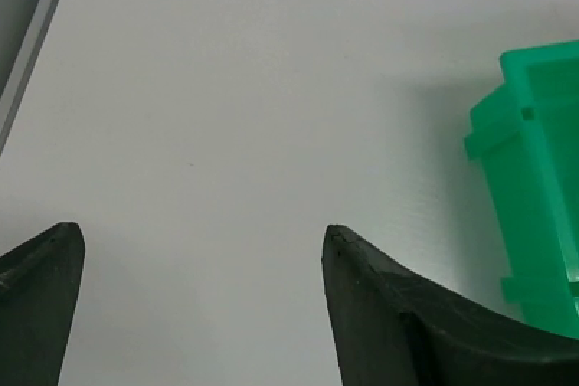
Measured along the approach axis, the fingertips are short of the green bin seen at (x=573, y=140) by 16 cm.
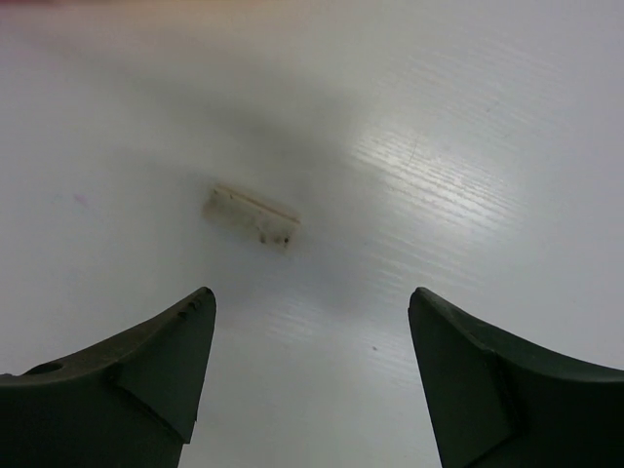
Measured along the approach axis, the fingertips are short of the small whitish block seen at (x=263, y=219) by 8 cm.
